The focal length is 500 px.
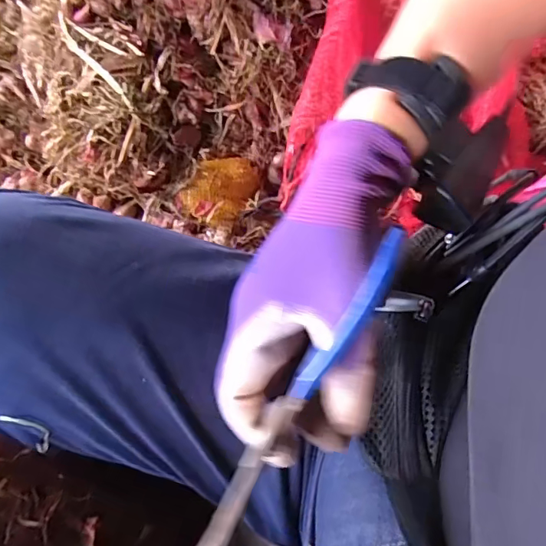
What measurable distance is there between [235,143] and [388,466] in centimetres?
59.0

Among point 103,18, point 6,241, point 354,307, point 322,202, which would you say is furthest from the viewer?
point 103,18

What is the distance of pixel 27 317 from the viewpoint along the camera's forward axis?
0.28m

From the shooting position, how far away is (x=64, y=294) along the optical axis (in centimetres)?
29.1

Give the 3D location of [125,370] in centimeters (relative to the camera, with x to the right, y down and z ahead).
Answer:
(-9.2, 6.1, 30.8)

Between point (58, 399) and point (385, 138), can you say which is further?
point (58, 399)

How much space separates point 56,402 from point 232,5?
1.933ft

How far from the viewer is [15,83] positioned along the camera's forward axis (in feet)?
2.47

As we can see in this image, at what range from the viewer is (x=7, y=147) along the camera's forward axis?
0.78 metres

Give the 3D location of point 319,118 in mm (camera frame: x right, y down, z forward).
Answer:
(60, -199, 640)

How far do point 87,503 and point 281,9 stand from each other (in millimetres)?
659

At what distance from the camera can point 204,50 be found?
71.4cm

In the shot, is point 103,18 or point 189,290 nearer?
point 189,290

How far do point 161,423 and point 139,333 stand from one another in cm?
6.5

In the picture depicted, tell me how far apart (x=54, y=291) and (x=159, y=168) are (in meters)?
0.44

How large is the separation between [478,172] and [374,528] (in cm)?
20.4

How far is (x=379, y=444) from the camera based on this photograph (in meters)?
0.26

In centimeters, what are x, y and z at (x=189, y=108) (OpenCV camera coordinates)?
(-12.0, -23.5, 70.7)

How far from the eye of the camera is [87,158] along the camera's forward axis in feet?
2.25

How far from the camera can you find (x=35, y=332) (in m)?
0.29

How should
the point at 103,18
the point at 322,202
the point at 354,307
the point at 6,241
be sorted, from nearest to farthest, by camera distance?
1. the point at 354,307
2. the point at 322,202
3. the point at 6,241
4. the point at 103,18

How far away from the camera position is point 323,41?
0.63m
